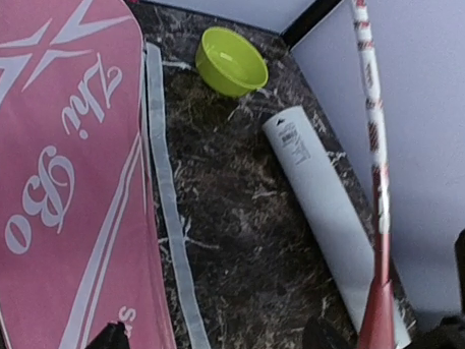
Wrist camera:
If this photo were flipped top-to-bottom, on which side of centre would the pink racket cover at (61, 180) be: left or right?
left

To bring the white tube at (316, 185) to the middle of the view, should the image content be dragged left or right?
left

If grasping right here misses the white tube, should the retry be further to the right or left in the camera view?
right

